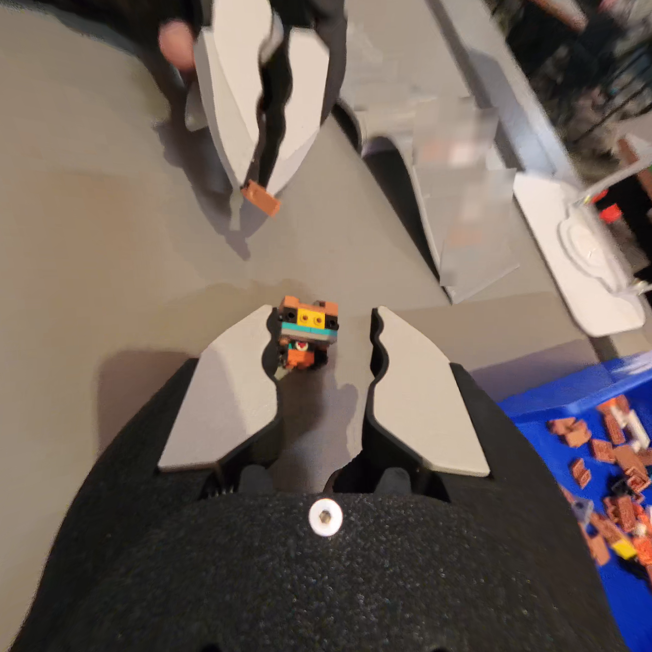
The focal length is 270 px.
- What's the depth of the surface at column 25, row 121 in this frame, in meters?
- 0.164 meters
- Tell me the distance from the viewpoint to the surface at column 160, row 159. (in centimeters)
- 18.8 centimeters
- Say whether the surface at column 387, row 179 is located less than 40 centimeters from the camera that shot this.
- Yes
